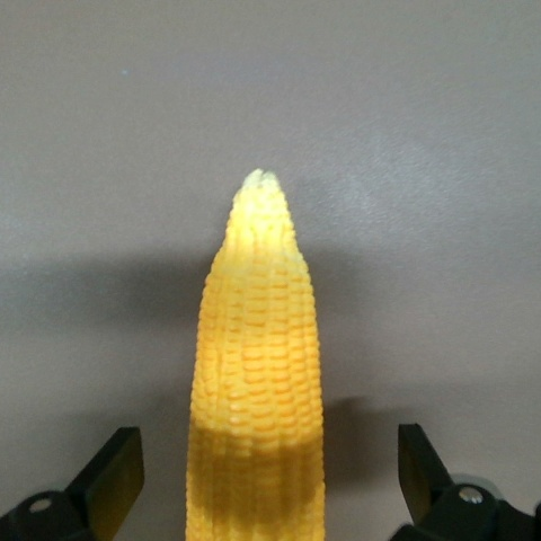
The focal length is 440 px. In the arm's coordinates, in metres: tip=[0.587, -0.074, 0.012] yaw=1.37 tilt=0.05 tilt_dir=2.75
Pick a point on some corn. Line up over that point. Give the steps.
Corn: pixel (256, 485)
Going straight down, the gripper lands at: (271, 430)
Error right in the picture ≈ -0.003 m
Error up in the picture ≈ -0.004 m
Picture right, in the arm's axes = (cos(yaw), sin(yaw)) = (cos(1.37), sin(1.37)) = (0.199, 0.980)
Picture up, in the arm's axes = (-sin(yaw), cos(yaw)) = (-0.980, 0.199)
Move = error right × picture right + error up × picture up = -0.003 × (0.199, 0.980) + (-0.004) × (-0.980, 0.199) = (0.003, -0.004) m
Goal = tip + move = (0.587, -0.074) + (0.003, -0.004) = (0.590, -0.078) m
Distance to move = √(0.003² + (-0.004)²) = 0.005 m
Lined up already (within 0.02 m)? 0.005 < 0.02, so yes
